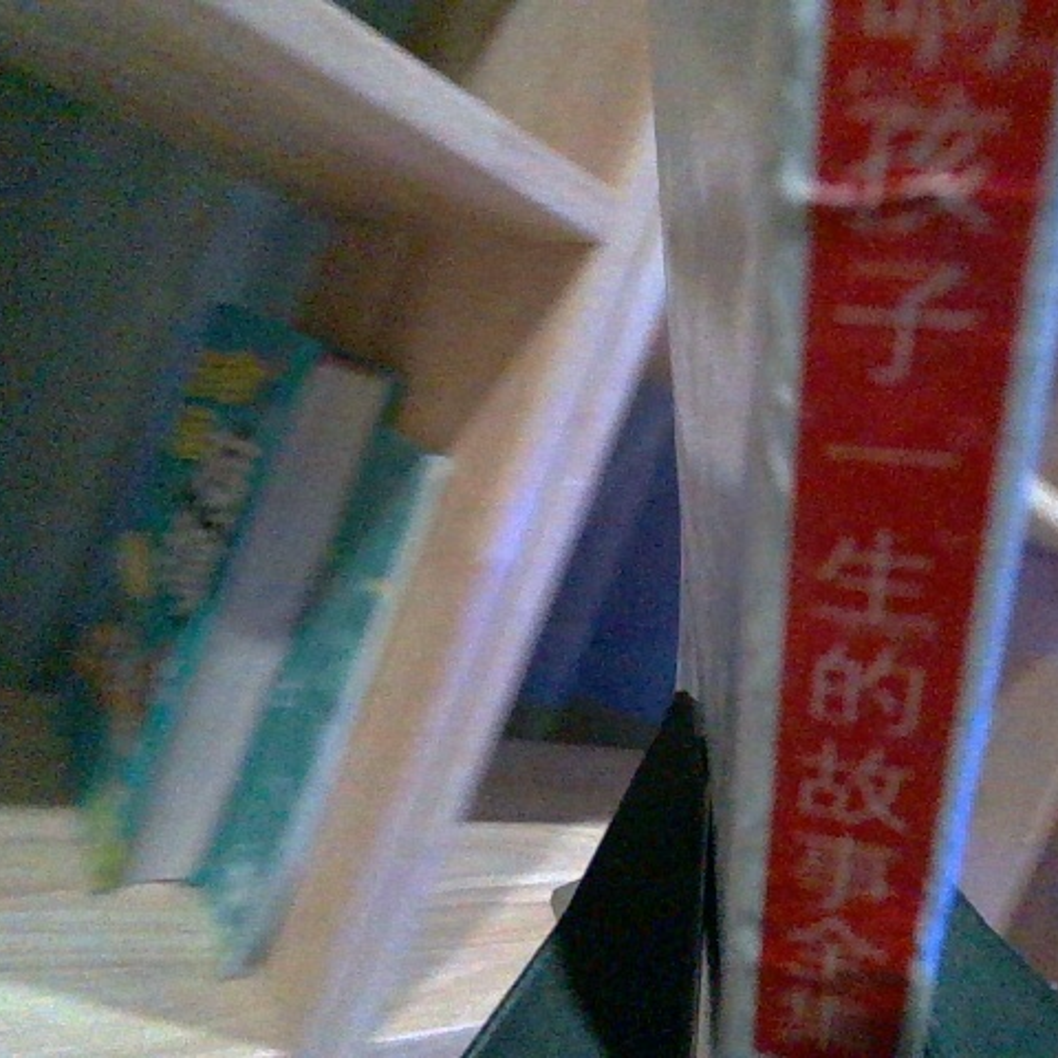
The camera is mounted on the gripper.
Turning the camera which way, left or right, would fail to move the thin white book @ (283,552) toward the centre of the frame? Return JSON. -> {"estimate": "right"}
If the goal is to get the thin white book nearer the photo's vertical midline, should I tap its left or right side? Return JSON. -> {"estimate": "left"}
